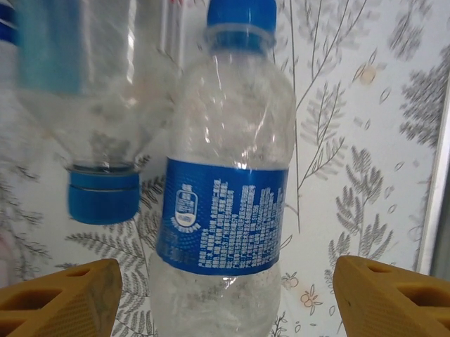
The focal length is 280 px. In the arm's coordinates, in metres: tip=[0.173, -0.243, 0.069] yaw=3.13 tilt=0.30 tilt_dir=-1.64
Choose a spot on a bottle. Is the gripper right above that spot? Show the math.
Bottle: at (214, 276)
Spot straight below the gripper: (227, 258)
Error right in the picture: about -0.004 m
Error up in the picture: about -0.008 m
Picture right, in the arm's axes = (cos(yaw), sin(yaw)) = (cos(3.13), sin(3.13)) = (-1.000, 0.012)
Picture up, in the arm's axes = (-sin(yaw), cos(yaw)) = (-0.012, -1.000)
Move = error right * picture right + error up * picture up = -0.004 * (-1.000, 0.012) + (-0.008) * (-0.012, -1.000) = (0.004, 0.008) m
Goal = tip + move = (0.173, -0.243) + (0.004, 0.008) = (0.177, -0.235) m
Distance to move = sqrt(0.004^2 + 0.008^2) = 0.009 m
Lined up (within 0.02 m)? 0.009 < 0.02, so yes
